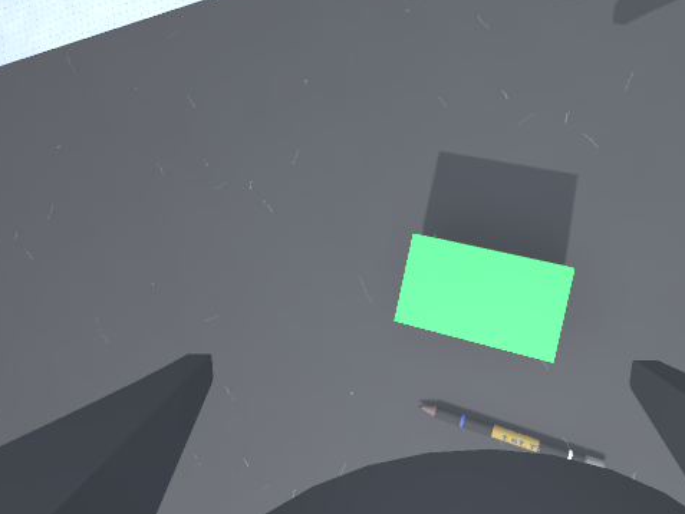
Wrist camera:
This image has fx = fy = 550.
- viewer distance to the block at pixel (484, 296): 275 millimeters
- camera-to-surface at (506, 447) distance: 340 millimeters
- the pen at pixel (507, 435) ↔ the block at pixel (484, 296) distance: 109 millimeters
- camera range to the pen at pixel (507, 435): 332 millimeters
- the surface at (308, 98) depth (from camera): 381 millimeters
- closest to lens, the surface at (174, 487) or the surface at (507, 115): the surface at (507, 115)
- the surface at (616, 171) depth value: 318 millimeters
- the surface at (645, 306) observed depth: 313 millimeters
